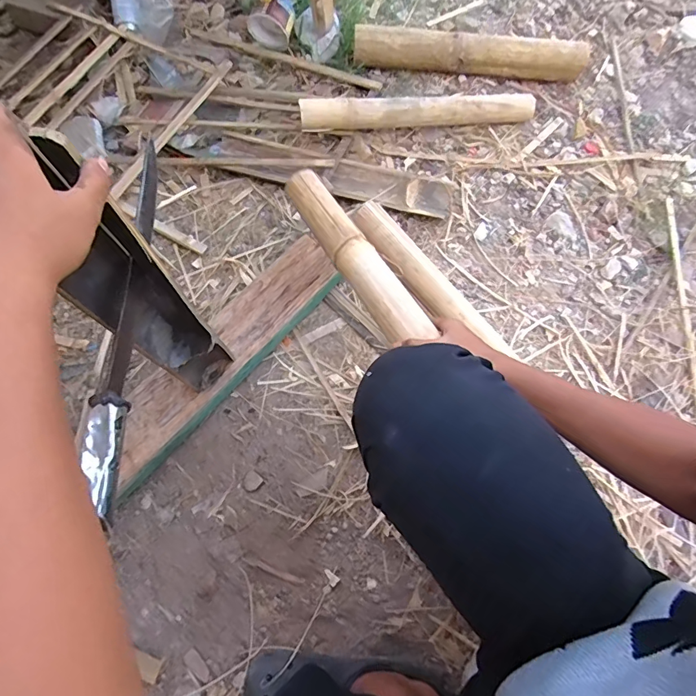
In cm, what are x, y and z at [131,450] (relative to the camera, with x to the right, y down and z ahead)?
(-34.8, 16.5, 69.7)

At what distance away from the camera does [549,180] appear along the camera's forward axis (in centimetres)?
94.1

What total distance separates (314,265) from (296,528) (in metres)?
0.47

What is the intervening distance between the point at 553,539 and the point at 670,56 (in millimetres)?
1287

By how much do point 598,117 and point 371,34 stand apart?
553mm

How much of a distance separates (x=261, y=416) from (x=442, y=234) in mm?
514

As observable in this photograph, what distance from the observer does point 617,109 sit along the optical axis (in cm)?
100.4

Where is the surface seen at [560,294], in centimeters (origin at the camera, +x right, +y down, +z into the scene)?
(42.6, -10.7, 86.7)

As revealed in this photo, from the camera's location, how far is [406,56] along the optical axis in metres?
0.99

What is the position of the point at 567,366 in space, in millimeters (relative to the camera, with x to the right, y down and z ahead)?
(400, 35, 792)

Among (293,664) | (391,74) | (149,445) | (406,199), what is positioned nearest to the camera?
(293,664)

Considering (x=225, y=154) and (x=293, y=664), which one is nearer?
(x=293, y=664)

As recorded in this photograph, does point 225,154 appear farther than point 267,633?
Yes

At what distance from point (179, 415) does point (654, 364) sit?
0.84 metres

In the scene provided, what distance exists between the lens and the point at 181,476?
744 mm

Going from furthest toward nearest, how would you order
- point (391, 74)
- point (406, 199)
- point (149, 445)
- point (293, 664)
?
point (391, 74) > point (406, 199) > point (149, 445) > point (293, 664)

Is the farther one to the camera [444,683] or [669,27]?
[669,27]

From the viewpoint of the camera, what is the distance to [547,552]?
33.3cm

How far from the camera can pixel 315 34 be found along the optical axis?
1.01 meters

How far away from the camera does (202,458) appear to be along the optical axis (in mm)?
755

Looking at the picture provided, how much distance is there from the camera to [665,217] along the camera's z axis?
893 millimetres

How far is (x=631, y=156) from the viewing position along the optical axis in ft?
3.14

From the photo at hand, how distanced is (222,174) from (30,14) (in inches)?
25.68
